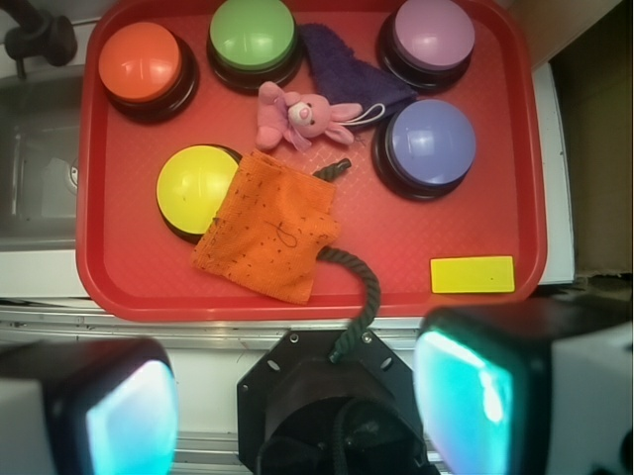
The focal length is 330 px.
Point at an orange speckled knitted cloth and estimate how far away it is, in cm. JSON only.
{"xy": [267, 227], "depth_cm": 25.6}
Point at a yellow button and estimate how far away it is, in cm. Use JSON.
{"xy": [196, 182], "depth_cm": 25.1}
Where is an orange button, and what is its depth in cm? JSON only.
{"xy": [140, 61], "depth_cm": 25.7}
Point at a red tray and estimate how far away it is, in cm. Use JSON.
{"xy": [120, 267], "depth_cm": 28.1}
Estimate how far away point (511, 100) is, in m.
0.301
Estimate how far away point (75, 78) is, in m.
0.294
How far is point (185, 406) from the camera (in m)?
0.279
